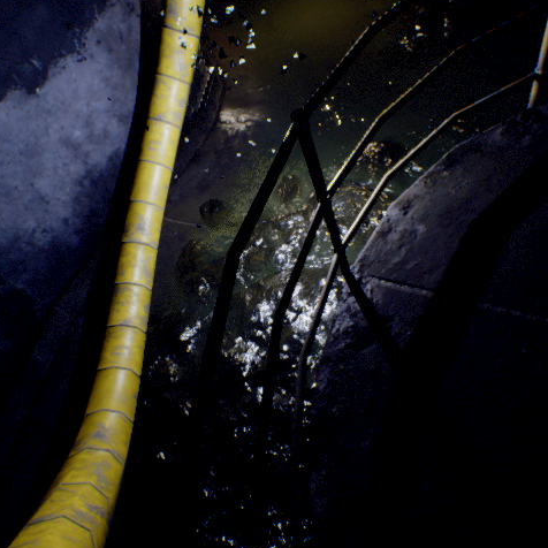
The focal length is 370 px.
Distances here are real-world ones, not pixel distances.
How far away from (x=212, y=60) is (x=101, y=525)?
6853 mm

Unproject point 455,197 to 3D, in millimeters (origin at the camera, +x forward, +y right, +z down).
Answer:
(2608, 1246, -530)

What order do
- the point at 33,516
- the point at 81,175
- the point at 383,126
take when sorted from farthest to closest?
1. the point at 383,126
2. the point at 81,175
3. the point at 33,516

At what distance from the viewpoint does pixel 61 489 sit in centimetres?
201

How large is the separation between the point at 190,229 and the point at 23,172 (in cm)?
182

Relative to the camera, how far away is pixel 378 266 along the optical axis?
250cm

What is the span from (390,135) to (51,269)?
4.23 meters

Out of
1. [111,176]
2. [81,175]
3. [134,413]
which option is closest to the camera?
[134,413]

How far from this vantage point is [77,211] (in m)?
3.89

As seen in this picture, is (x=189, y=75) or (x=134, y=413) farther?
(x=189, y=75)

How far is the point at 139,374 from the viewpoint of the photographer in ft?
11.0

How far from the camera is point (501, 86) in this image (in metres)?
4.46

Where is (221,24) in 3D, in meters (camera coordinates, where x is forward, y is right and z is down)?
(7.76, -1.12, -5.34)

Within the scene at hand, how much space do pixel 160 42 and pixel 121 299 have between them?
272 cm

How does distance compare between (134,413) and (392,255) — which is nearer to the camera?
(392,255)

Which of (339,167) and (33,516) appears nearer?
(33,516)

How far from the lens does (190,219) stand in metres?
4.57

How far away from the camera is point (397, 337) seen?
7.20 ft

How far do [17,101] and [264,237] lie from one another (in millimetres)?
2629

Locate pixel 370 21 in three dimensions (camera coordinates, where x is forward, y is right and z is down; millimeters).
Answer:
(6333, 1633, -4315)

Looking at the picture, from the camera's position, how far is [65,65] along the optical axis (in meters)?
3.43

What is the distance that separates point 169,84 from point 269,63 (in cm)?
313

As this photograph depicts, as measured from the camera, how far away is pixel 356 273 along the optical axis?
99.3 inches
